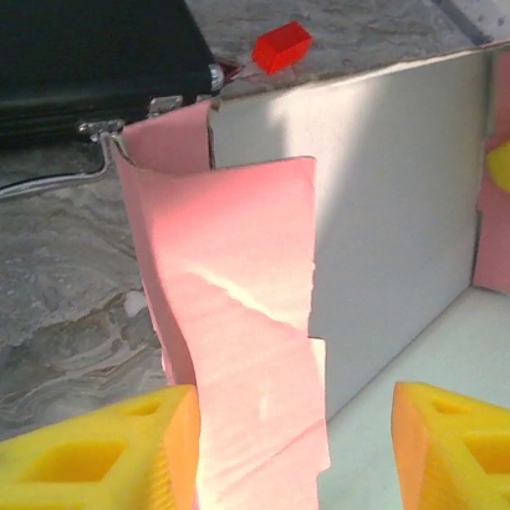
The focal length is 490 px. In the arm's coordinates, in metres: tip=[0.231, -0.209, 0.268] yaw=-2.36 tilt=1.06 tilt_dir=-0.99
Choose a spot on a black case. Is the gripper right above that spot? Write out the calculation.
Black case: pixel (25, 34)
Spot straight below the gripper: (151, 500)
Gap right in the image ≈ -0.143 m
Gap up in the image ≈ 0.287 m
Image right, in the arm's axes = (cos(yaw), sin(yaw)) = (cos(-2.36), sin(-2.36)) = (-0.710, -0.704)
Image up, in the arm's axes = (-sin(yaw), cos(yaw)) = (0.704, -0.710)
Move = gap right · image right + gap up · image up = -0.143 · (-0.710, -0.704) + 0.287 · (0.704, -0.710) = (0.304, -0.103) m
Target = tip + move = (0.231, -0.209) + (0.304, -0.103) = (0.535, -0.312) m
Distance to move = √(0.304² + (-0.103)²) = 0.321 m
Lined up (within 0.02 m)? 0.321 ≥ 0.02, so no
